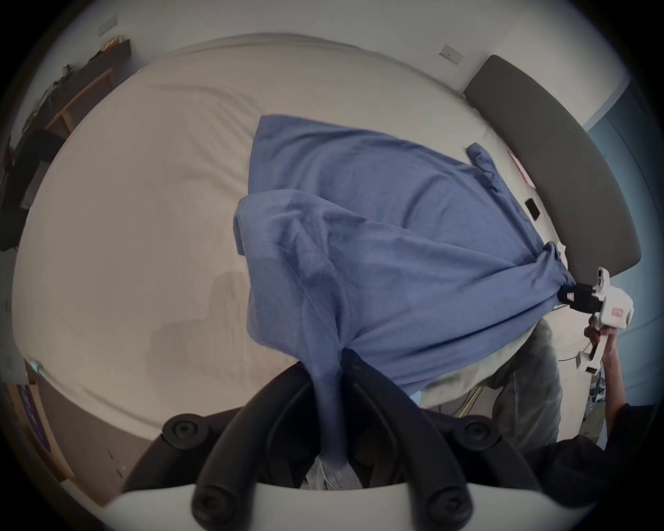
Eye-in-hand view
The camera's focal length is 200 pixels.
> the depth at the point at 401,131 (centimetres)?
The point at 401,131 sits about 31 centimetres away.
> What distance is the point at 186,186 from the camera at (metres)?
The camera is 0.17 metres from the point at 186,186.
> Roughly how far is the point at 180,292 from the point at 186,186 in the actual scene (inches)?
Looks like 5 inches.
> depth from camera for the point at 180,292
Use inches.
6 inches from the camera.
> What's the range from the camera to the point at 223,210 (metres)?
Around 0.17 metres.
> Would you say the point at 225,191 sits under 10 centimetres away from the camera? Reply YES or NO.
NO
